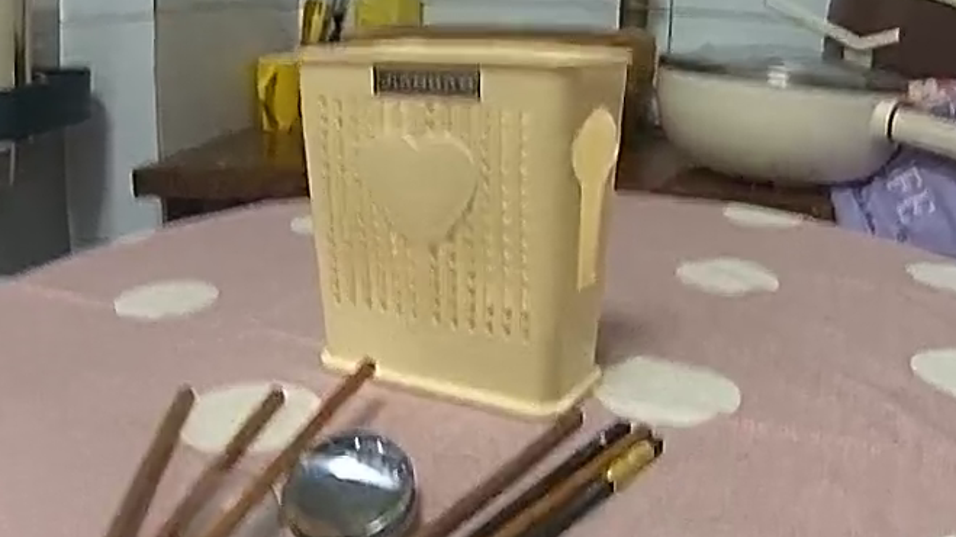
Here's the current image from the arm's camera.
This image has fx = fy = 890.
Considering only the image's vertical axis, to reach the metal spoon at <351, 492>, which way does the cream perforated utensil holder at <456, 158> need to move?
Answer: Down
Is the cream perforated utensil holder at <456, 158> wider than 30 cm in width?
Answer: No
